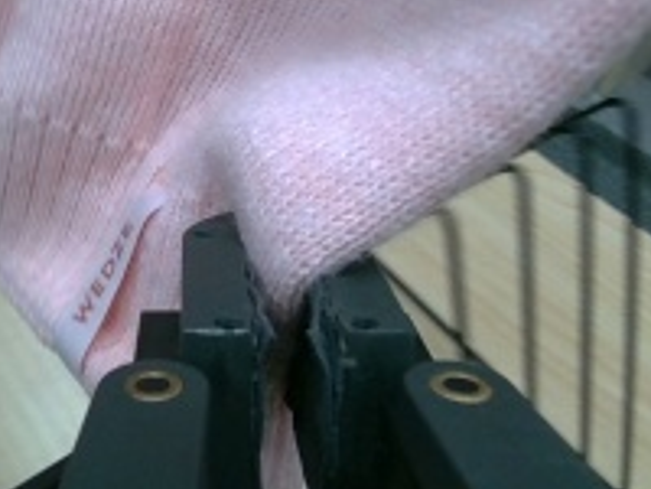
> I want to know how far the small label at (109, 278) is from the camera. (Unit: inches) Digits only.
6
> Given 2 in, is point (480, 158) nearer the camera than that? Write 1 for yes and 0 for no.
0
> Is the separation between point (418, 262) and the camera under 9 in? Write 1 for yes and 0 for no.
0
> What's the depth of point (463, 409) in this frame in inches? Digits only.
3
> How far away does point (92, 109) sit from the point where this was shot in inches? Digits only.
5
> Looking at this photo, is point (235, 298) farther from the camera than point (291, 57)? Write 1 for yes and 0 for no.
0
